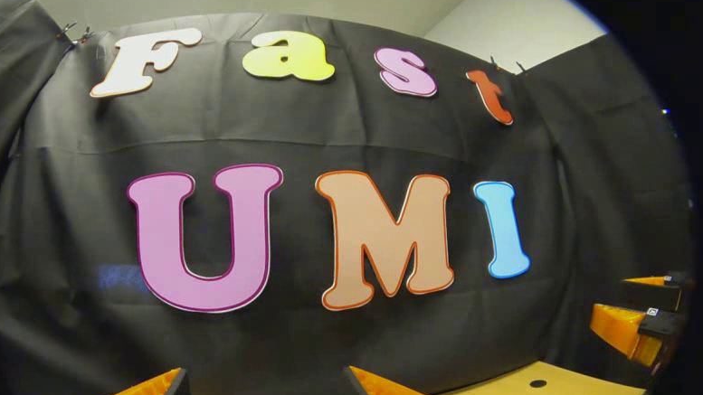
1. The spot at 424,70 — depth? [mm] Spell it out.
seven hundred sixty-seven millimetres
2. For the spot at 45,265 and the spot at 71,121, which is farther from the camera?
the spot at 71,121
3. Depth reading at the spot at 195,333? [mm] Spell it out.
four hundred thirty-nine millimetres
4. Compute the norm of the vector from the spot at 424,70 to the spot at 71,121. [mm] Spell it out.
nine hundred fifty-five millimetres
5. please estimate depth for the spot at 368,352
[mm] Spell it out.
five hundred forty-one millimetres
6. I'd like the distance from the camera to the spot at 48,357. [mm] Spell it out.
two hundred fifty millimetres
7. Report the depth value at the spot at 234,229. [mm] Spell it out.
five hundred millimetres
